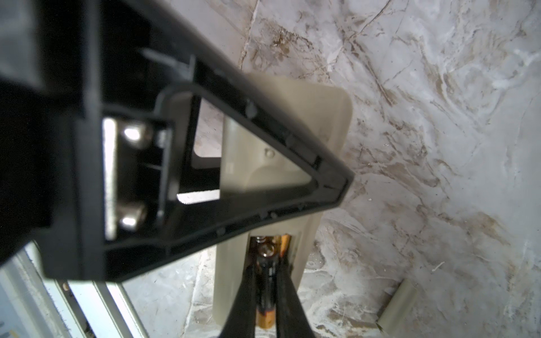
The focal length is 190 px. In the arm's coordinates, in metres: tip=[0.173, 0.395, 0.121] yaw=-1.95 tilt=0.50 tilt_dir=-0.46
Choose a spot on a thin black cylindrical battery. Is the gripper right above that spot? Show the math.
Thin black cylindrical battery: at (265, 281)
Spot straight below the gripper: (264, 275)
Offset right in the image ≈ 0.000 m
Offset up in the image ≈ 0.002 m
Image right, in the arm's axes = (cos(yaw), sin(yaw)) = (cos(-1.95), sin(-1.95)) = (-0.370, -0.929)
Image up, in the arm's axes = (-sin(yaw), cos(yaw)) = (0.929, -0.370)
Move = offset right × image right + offset up × image up = 0.000 × (-0.370, -0.929) + 0.002 × (0.929, -0.370) = (0.002, -0.001) m
Goal = tip + move = (0.173, 0.395) + (0.002, -0.001) = (0.175, 0.394) m
Distance to move = √(0.002² + (-0.001)²) = 0.002 m
Lined up (within 0.02 m)? 0.002 < 0.02, so yes
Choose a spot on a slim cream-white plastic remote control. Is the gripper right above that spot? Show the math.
Slim cream-white plastic remote control: at (327, 117)
Spot straight below the gripper: (264, 275)
Offset right in the image ≈ 0.021 m
Offset up in the image ≈ 0.066 m
Image right, in the arm's axes = (cos(yaw), sin(yaw)) = (cos(-1.95), sin(-1.95)) = (-0.370, -0.929)
Image up, in the arm's axes = (-sin(yaw), cos(yaw)) = (0.929, -0.370)
Move = offset right × image right + offset up × image up = 0.021 × (-0.370, -0.929) + 0.066 × (0.929, -0.370) = (0.054, -0.044) m
Goal = tip + move = (0.173, 0.395) + (0.054, -0.044) = (0.227, 0.351) m
Distance to move = √(0.054² + (-0.044)²) = 0.070 m
Lined up (within 0.02 m)? 0.070 ≥ 0.02, so no
